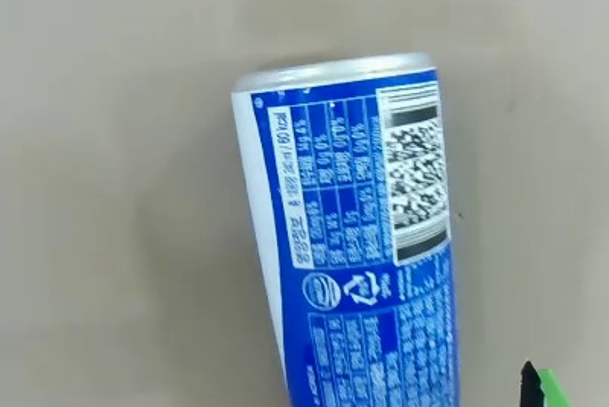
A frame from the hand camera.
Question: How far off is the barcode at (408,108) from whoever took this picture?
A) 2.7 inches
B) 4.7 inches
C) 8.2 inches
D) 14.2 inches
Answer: B)

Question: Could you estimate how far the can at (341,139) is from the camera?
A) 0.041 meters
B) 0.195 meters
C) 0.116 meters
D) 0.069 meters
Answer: C)

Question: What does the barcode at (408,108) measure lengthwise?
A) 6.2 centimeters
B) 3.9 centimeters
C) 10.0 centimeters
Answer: B)

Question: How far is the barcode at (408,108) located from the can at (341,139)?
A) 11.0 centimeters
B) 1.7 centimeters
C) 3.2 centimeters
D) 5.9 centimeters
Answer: B)

